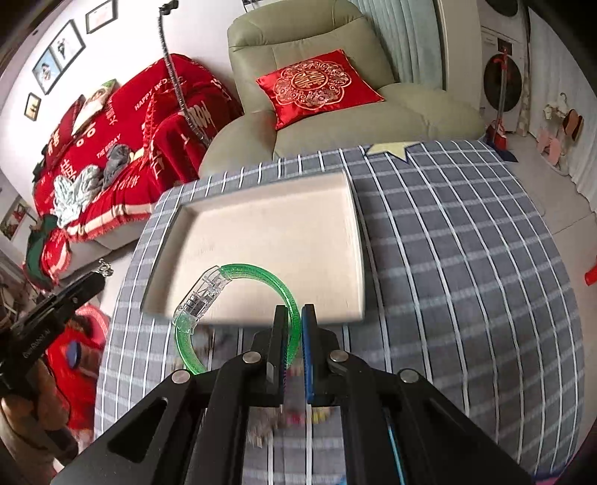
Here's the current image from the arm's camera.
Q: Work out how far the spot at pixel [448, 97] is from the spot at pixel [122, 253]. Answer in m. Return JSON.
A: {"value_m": 2.100}
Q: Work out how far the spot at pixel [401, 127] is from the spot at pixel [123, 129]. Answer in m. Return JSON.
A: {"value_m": 1.668}
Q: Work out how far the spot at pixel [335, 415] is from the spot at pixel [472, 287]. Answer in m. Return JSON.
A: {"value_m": 0.201}
